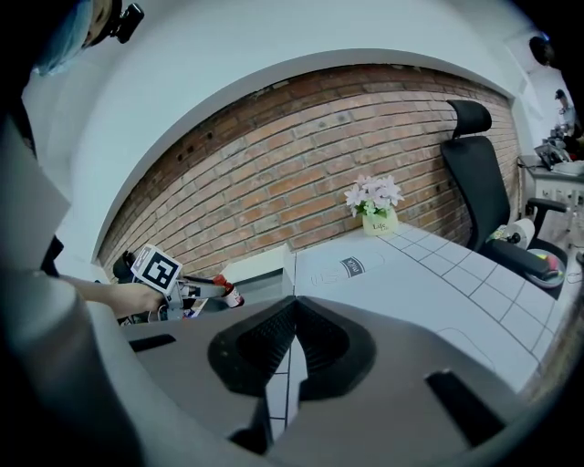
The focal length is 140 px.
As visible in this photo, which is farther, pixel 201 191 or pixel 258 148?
pixel 201 191

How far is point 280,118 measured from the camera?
45.5 centimetres

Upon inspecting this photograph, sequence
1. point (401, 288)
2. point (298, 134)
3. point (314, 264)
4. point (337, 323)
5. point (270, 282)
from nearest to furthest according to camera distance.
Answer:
point (337, 323) → point (401, 288) → point (270, 282) → point (314, 264) → point (298, 134)

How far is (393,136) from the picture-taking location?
43.8 cm

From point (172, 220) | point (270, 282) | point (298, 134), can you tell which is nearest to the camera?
point (270, 282)

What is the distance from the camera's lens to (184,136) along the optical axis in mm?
480

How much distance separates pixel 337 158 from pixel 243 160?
14.74 inches

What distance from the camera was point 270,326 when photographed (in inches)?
2.93

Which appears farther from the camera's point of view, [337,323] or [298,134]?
[298,134]

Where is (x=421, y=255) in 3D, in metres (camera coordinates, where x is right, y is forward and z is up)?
(0.298, 0.254, -0.060)

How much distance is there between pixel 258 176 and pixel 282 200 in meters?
0.14

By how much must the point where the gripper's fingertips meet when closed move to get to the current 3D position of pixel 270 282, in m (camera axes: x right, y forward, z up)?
(-0.062, 0.274, -0.097)

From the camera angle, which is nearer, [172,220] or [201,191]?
[201,191]

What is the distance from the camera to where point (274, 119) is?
0.46m

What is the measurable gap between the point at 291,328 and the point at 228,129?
2.257ft

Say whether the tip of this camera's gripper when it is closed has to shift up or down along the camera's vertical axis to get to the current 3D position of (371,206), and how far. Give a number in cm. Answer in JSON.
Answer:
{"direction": "up", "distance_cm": 12.3}

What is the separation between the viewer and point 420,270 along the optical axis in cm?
22.2

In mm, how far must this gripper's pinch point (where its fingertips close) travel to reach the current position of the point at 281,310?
20

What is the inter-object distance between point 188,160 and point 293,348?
2.611 feet

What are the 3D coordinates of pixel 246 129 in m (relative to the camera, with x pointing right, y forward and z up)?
(-0.194, 0.473, 0.411)

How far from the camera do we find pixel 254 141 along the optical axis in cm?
48.5

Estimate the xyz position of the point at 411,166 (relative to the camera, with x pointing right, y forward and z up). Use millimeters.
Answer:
(510, 463, 280)

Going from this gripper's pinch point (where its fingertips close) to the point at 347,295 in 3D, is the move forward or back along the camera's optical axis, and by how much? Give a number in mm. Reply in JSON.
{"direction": "forward", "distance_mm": 158}

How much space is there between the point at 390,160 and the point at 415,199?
21.7 centimetres

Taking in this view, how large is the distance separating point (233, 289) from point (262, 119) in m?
0.62

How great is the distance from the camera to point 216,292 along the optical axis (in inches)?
11.10

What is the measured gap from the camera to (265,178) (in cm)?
52.2
